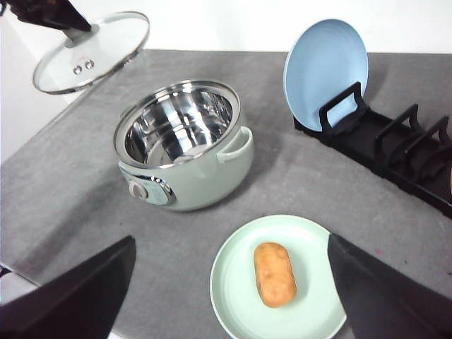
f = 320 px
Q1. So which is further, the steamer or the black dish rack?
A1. The steamer

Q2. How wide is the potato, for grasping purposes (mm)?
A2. 49 millimeters

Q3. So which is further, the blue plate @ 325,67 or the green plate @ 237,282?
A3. The blue plate

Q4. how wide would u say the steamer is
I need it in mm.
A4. 222 millimeters

